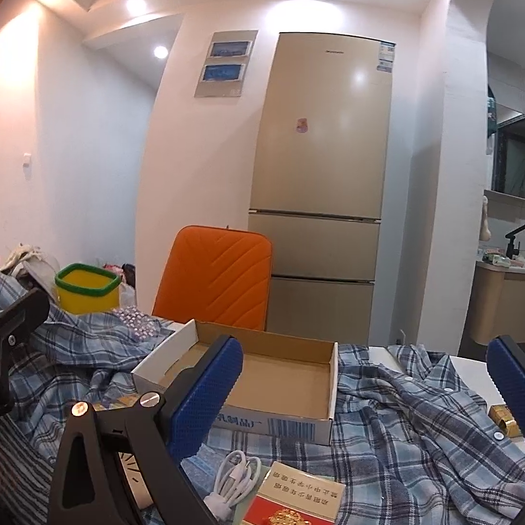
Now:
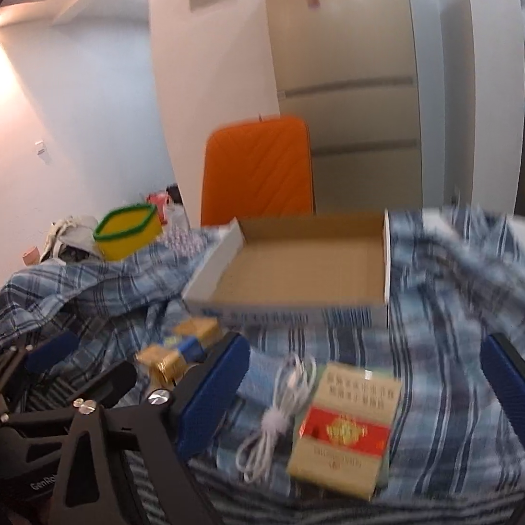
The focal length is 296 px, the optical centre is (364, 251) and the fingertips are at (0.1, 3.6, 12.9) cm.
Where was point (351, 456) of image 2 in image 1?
out of view
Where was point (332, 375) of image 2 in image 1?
[277, 471]
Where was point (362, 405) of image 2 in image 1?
[306, 501]
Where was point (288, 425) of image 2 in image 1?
[228, 513]
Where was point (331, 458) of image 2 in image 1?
out of view
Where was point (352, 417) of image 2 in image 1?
[296, 509]
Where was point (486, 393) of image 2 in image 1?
[427, 502]
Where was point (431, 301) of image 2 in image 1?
[372, 424]
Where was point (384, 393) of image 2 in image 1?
[327, 493]
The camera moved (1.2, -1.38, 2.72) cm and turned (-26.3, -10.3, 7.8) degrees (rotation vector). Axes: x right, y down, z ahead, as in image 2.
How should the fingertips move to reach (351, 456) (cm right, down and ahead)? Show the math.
In image 1: out of view, so can't triangulate
Depth ≈ 15.1 cm
Right of the camera ≈ -0.8 cm
Down from the camera ≈ 12.7 cm
Offset = (right, down, depth) - fingertips = (-0.8, 12.7, 15.1) - (0.1, 3.6, 12.9) = (-0.9, 9.1, 2.2) cm
Between the fingers? no
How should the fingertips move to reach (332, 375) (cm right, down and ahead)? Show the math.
In image 1: (277, 471)
Lens distortion: too large to triangulate
Depth ≈ 19.2 cm
Right of the camera ≈ -2.2 cm
Down from the camera ≈ 8.6 cm
Offset = (right, down, depth) - fingertips = (-2.2, 8.6, 19.2) - (0.1, 3.6, 12.9) = (-2.3, 5.0, 6.3) cm
Between the fingers? no
